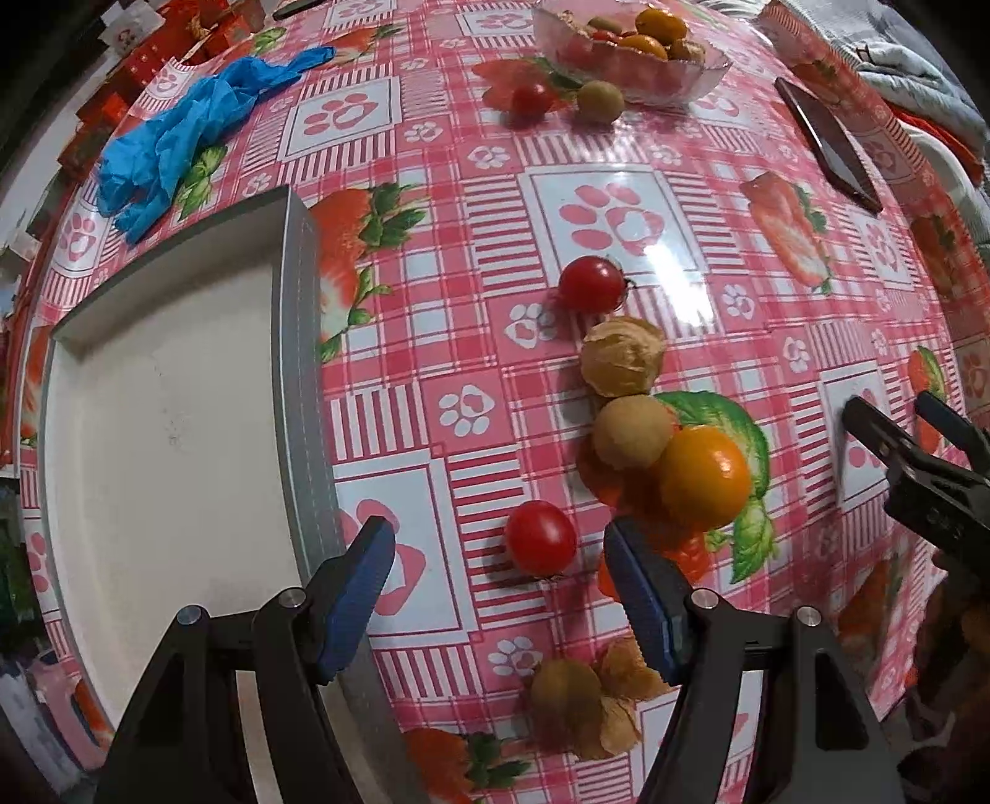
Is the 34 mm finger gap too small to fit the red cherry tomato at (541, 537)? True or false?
false
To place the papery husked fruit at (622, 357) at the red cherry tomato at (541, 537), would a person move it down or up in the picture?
down
